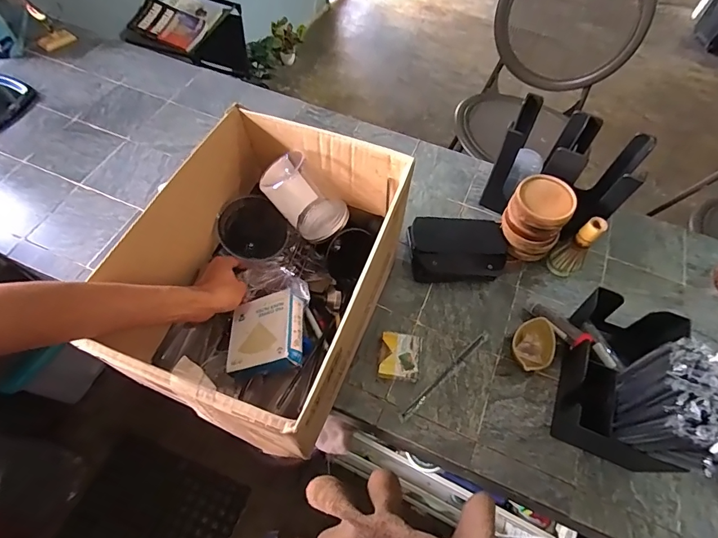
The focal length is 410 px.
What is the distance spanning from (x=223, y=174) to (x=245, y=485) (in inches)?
47.67

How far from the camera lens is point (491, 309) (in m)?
0.764

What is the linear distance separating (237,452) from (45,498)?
555mm

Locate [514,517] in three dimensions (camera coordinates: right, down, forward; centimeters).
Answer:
(30.7, 49.1, 81.6)

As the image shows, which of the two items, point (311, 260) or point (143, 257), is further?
point (311, 260)

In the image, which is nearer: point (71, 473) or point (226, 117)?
point (226, 117)

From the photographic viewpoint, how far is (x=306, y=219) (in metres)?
0.736

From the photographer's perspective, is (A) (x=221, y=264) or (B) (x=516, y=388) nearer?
(A) (x=221, y=264)

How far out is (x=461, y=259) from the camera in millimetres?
759

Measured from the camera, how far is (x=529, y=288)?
2.577 ft

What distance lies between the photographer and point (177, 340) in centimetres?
61.3

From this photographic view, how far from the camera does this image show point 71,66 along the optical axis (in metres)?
1.128

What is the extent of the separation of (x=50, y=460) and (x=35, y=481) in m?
0.068

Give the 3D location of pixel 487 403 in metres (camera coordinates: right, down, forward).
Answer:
(0.210, 0.218, 0.672)

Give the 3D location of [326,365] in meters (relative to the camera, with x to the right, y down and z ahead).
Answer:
(-0.034, 0.102, 0.438)

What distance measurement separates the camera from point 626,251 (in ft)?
2.778

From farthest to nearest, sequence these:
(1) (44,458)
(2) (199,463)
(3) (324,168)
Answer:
(2) (199,463) > (1) (44,458) > (3) (324,168)

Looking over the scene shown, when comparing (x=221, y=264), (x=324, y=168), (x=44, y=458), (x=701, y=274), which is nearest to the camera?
(x=221, y=264)

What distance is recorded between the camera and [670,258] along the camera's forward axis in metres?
0.849

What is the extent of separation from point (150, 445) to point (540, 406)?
4.656 feet

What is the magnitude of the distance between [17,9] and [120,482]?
1525mm

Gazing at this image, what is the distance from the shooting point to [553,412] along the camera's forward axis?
0.664 m

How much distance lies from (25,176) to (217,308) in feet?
2.267
